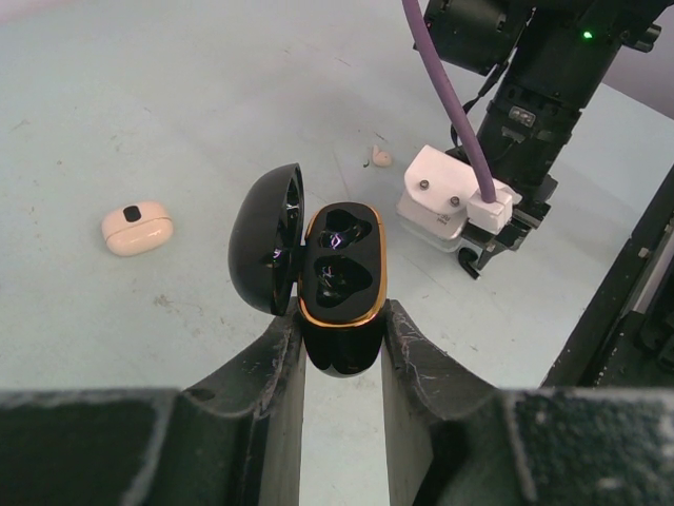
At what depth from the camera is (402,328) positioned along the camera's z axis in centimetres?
11.5

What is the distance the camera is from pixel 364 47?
59.0 cm

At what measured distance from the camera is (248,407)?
0.068 metres

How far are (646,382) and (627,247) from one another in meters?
0.150

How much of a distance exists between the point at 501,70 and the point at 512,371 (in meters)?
0.226

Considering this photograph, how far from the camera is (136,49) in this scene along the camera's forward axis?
1.791ft

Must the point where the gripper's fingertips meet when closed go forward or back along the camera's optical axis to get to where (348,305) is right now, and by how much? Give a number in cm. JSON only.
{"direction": "back", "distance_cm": 3.6}

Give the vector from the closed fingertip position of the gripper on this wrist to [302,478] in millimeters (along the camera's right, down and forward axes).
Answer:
(-26, 131, 151)

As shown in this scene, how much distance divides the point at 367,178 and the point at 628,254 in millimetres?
274

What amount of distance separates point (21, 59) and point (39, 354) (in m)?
0.368

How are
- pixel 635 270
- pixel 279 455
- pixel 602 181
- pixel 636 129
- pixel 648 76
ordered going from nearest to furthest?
pixel 279 455
pixel 635 270
pixel 602 181
pixel 636 129
pixel 648 76

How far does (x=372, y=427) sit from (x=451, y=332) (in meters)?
0.103

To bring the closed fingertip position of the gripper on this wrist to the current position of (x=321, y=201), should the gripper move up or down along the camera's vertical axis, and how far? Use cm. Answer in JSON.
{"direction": "up", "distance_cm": 6.7}

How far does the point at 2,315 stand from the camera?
347 mm

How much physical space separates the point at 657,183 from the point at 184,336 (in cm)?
52.4

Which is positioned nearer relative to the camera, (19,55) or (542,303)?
(542,303)

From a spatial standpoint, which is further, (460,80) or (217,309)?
(460,80)

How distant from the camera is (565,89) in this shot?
26.9cm

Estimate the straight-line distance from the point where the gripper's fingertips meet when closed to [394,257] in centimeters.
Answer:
26.2

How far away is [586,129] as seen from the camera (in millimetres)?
540

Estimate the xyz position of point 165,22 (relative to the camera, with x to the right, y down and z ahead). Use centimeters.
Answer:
(-21.7, -29.3, 58.3)

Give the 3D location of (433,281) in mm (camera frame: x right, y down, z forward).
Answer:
(85, 25, 396)

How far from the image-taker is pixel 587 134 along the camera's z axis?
53.4 cm

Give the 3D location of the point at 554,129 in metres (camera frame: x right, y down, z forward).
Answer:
(0.139, -0.079, 0.282)

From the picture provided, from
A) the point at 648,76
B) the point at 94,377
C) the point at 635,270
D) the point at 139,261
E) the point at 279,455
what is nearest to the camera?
the point at 279,455

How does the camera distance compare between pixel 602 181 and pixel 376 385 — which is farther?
pixel 602 181

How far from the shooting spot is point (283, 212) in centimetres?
11.7
